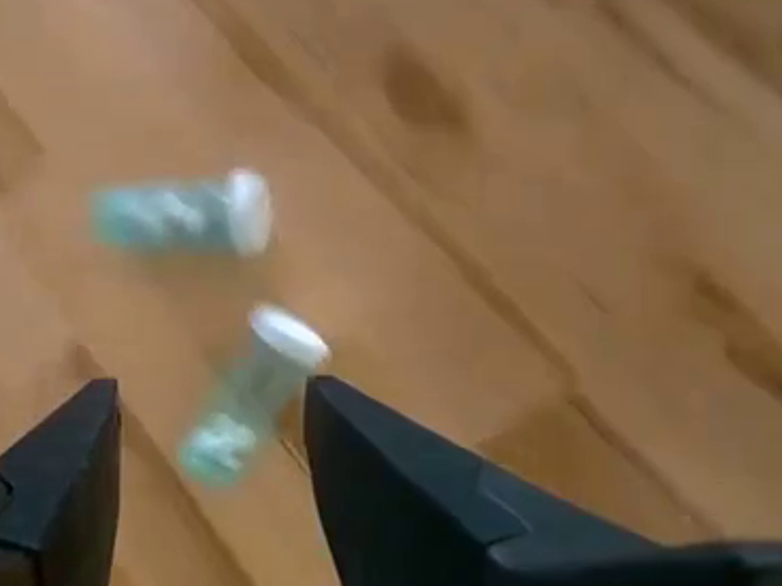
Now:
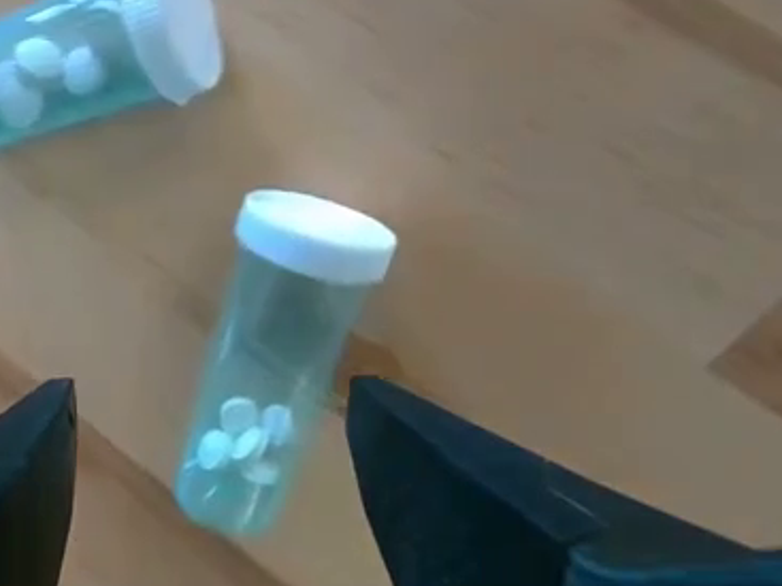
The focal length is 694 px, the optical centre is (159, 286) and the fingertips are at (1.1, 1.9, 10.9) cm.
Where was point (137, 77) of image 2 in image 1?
[224, 236]
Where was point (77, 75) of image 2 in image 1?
[195, 226]
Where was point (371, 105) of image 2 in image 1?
[335, 283]
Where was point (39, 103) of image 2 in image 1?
[169, 232]
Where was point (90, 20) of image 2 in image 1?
[210, 203]
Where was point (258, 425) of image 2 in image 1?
[233, 434]
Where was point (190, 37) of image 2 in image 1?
[257, 226]
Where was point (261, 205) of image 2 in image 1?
[268, 314]
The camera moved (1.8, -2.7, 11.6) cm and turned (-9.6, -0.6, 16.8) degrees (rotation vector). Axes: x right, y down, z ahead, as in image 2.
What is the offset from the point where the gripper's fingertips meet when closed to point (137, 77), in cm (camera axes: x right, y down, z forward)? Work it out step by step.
Match in image 1: (224, 236)
Lens distortion: small
With the camera's turn undone = (224, 236) rotated by (9.6, 0.6, -16.8) degrees = (198, 100)
Parallax in x = 198 − 137 = 61 px
Pixels from centre = 198 − 159 = 39 px
Depth = (focal length × move right − pixels from centre × move ahead) ÷ parallax = (694 × 1.8 − 39 × 11.6) ÷ 61 = (1249.2 − 452.4) ÷ 61 = 796.8 ÷ 61 = 13.1 cm
Right of the camera = (x − centre x) × depth ÷ focal length = (137 − 159) × 13.1 ÷ 694 = -0.4 cm
Down from the camera = (y − centre y) × depth ÷ focal length = (77 − 286) × 13.1 ÷ 694 = -3.9 cm
Offset = (right, down, depth) − fingertips = (-0.4, -3.9, 13.1) − (1.1, 1.9, 10.9) = (-1.5, -5.8, 2.2) cm
If I closed now, would that point be between the fingertips? no
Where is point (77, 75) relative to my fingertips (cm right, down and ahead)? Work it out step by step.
Match in image 1: (195, 226)
Lens distortion: small
With the camera's turn undone = (195, 226) rotated by (9.6, 0.6, -16.8) degrees = (167, 98)
Parallax in x = 167 − 77 = 90 px
Pixels from centre = 167 − 159 = 8 px
Depth = (focal length × move right − pixels from centre × move ahead) ÷ parallax = (694 × 1.8 − 8 × 11.6) ÷ 90 = (1249.2 − 92.8) ÷ 90 = 1156.4 ÷ 90 = 12.8 cm
Right of the camera = (x − centre x) × depth ÷ focal length = (77 − 159) × 12.8 ÷ 694 = -1.5 cm
Down from the camera = (y − centre y) × depth ÷ focal length = (75 − 286) × 12.8 ÷ 694 = -3.9 cm
Offset = (right, down, depth) − fingertips = (-1.5, -3.9, 12.8) − (1.1, 1.9, 10.9) = (-2.6, -5.8, 1.9) cm
If I closed now, would that point be between the fingertips? no
